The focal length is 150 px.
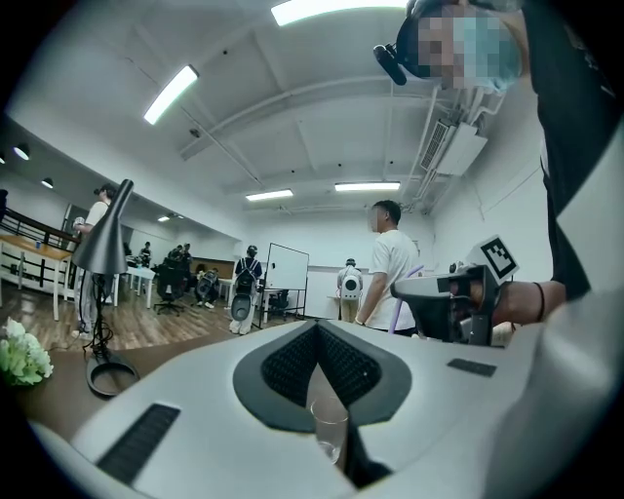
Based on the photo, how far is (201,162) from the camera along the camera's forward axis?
9.308 ft

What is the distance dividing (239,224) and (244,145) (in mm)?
2825

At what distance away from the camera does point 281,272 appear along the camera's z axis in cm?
298.7

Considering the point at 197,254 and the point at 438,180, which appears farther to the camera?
the point at 197,254

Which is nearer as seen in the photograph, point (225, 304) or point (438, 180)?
point (438, 180)

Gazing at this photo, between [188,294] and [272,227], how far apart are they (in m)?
3.621

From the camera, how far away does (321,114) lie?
1.827m

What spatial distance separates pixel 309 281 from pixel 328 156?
314.4cm

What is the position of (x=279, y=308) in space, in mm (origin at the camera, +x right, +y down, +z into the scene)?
(-855, 1512, 3494)

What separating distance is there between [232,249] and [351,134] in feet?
16.006

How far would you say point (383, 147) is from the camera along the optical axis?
2303 millimetres

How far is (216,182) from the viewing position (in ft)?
12.042

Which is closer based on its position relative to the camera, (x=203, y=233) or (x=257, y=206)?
(x=257, y=206)

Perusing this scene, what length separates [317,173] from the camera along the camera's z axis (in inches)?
125.34

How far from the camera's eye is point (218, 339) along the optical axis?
569 millimetres

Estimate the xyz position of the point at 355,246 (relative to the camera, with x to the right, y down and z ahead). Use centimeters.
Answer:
(113.6, -6.1, 390.9)

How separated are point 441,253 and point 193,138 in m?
6.170

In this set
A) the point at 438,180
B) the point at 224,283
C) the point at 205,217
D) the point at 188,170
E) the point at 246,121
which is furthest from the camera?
the point at 224,283

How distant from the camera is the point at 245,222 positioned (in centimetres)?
497.5

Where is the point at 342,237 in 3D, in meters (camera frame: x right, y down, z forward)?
(0.815, -0.308, 4.050)

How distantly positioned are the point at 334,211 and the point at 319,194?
0.735 metres

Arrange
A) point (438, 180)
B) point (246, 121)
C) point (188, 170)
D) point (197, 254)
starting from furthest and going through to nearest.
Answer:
point (197, 254) → point (188, 170) → point (438, 180) → point (246, 121)

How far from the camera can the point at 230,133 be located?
7.073ft
